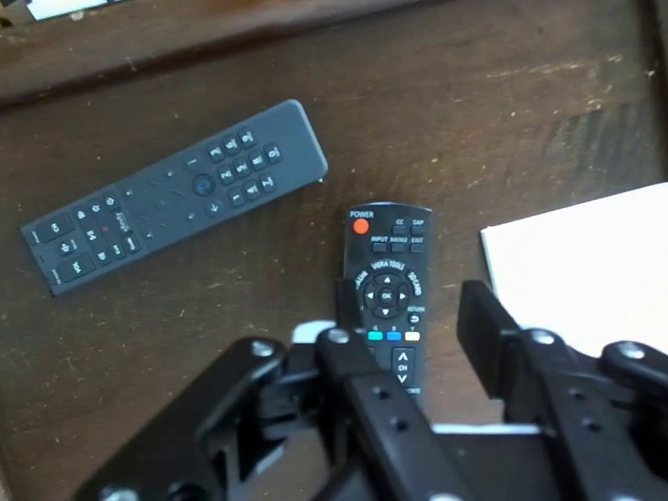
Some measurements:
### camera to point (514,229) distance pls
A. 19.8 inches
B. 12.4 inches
B

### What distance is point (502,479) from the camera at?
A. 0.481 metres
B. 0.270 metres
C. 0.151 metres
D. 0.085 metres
D

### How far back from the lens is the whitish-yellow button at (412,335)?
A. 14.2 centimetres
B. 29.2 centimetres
B

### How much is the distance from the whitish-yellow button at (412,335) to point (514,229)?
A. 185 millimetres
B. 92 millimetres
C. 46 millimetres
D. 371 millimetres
B

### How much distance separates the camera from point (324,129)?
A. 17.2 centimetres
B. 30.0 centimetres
B

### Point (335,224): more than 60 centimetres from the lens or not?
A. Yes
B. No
B

